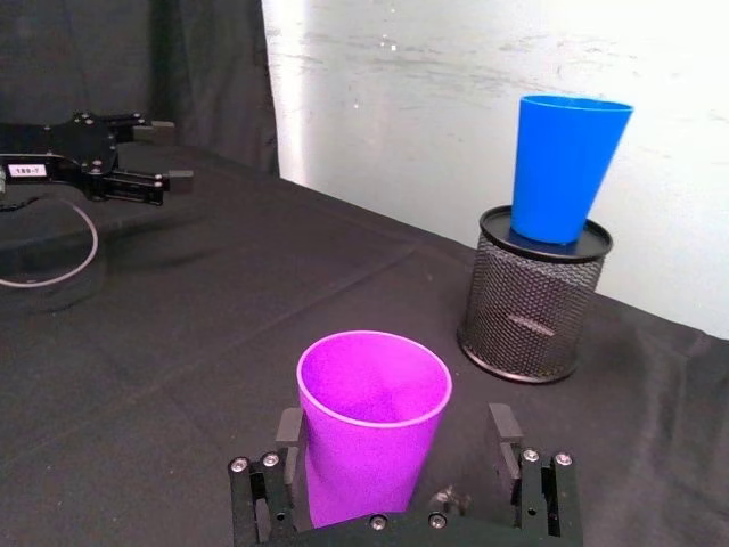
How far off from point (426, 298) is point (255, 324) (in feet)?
0.492

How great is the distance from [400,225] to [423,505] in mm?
368

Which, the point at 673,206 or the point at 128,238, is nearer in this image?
the point at 128,238

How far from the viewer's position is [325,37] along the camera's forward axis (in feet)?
2.972

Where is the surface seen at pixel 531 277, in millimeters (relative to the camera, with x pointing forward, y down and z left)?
(270, 2, -101)

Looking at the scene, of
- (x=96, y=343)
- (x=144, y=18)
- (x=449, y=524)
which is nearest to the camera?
(x=449, y=524)

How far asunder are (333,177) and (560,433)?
850mm

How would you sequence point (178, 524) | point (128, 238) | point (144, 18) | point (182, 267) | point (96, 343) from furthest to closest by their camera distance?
point (144, 18) → point (128, 238) → point (182, 267) → point (96, 343) → point (178, 524)

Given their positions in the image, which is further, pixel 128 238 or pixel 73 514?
pixel 128 238

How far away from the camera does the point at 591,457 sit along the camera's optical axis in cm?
25.4

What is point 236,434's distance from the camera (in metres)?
0.254

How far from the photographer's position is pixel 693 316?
25.33 inches

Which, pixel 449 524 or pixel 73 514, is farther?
pixel 73 514

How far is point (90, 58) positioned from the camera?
2.351ft

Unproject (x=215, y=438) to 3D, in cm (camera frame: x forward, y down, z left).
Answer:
(25.2, 9.2, 8.3)

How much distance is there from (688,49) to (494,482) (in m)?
0.595

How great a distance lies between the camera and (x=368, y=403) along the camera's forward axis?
220 mm

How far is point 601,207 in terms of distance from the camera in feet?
2.207

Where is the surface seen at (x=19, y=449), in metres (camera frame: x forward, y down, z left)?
(0.238, 0.094, 0.184)

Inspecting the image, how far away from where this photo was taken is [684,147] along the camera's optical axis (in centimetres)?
58.2

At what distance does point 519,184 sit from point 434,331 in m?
0.134

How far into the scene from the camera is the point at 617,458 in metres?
0.253

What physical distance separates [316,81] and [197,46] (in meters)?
0.244
